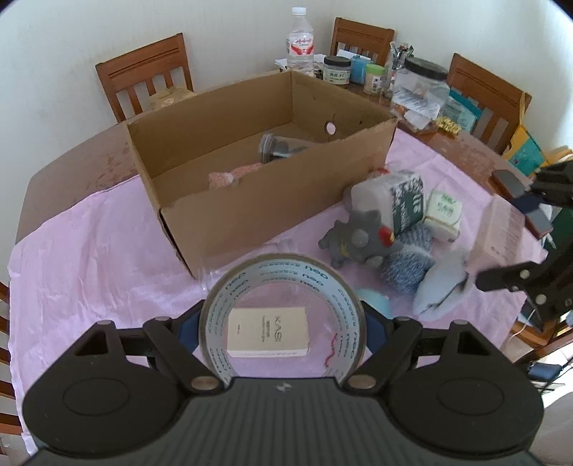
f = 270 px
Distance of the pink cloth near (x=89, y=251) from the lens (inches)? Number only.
11.3

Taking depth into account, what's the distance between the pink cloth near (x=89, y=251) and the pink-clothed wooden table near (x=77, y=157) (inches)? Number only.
13.3

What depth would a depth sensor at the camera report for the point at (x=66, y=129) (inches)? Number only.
30.1

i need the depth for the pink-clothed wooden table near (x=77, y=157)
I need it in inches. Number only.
17.8

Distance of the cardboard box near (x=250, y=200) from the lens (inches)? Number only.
9.0

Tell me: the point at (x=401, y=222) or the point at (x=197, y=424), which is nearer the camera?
point at (x=197, y=424)

